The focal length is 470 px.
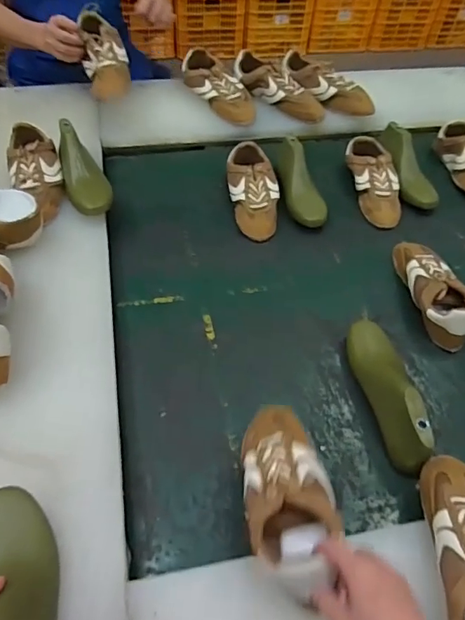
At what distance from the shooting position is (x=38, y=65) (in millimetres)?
1297

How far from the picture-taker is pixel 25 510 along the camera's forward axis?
20.11 inches

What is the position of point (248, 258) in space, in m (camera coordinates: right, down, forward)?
(0.030, -0.095, 0.858)

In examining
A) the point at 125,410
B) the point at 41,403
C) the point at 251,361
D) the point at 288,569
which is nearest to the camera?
the point at 288,569

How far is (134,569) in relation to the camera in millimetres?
547

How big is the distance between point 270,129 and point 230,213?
250 mm

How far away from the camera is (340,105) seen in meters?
1.082

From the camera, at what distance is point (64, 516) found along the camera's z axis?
53.2 cm

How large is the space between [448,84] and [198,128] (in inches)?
28.39

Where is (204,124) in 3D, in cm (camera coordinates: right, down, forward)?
(-6.4, -41.8, 105.5)

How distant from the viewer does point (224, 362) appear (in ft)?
2.381

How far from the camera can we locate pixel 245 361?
0.731m

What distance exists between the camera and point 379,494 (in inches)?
24.18

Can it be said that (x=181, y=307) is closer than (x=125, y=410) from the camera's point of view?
No

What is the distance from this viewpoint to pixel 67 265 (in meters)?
0.764

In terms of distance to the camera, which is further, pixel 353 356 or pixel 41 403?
pixel 353 356

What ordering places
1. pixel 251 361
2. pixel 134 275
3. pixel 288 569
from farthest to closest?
1. pixel 134 275
2. pixel 251 361
3. pixel 288 569

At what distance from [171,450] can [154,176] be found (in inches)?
23.86

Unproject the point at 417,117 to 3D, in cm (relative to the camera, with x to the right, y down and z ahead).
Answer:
(51.4, -53.5, 129.9)

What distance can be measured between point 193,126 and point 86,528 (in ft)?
2.779

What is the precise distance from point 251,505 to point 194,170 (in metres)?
0.736

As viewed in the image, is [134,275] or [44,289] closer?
[44,289]

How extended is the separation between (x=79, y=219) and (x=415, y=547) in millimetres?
712
